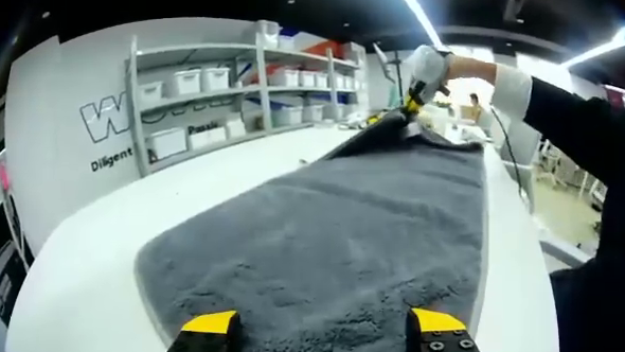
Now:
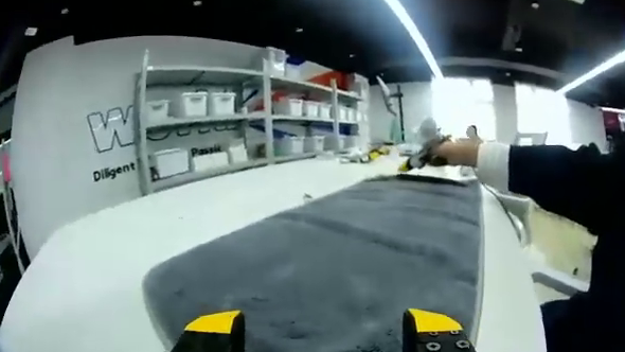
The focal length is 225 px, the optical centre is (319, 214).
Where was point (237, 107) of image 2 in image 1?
[232, 82]
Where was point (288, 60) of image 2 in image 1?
[281, 32]
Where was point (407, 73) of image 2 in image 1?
[405, 42]
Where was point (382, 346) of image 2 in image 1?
[375, 314]
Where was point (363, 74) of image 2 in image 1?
[360, 43]
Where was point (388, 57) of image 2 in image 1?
[384, 26]
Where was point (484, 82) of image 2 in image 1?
[485, 51]
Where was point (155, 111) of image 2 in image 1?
[148, 94]
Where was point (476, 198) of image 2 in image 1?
[479, 161]
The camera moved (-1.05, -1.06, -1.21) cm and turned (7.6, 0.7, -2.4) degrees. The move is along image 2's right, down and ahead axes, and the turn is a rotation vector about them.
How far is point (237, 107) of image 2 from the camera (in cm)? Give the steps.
Match in image 1: (232, 82)
Lens distortion: too large to triangulate
Depth by eye ≈ 276.3 cm
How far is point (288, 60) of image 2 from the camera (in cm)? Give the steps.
Match in image 1: (281, 32)
Lens distortion: too large to triangulate
Depth by eye ≈ 340.9 cm
